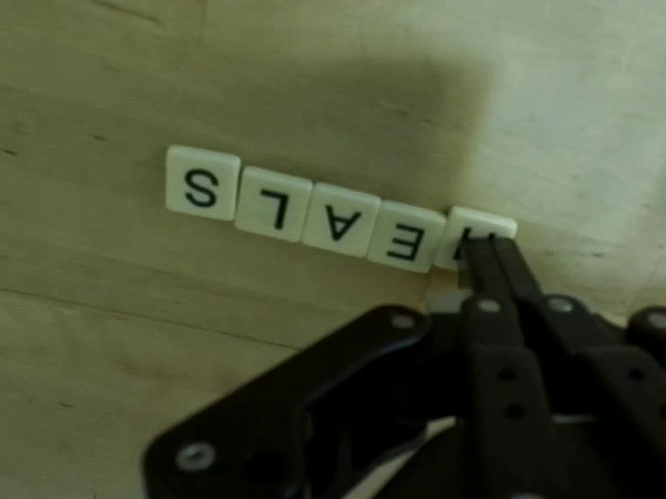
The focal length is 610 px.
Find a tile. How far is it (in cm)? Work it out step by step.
Location: (408, 230)
Edges: (375, 229), (438, 245)
Size in pixels = sqrt((438 - 375)^2 + (245 - 229)^2) = 65 px
Actual size ≈ 1.9 cm
Distance from the camera = focal length * actual size / size in pixels = 610 * 1.9 / 65 = 17.8 cm
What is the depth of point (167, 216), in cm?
17.3
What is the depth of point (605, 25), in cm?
14.2
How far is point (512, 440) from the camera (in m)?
0.08
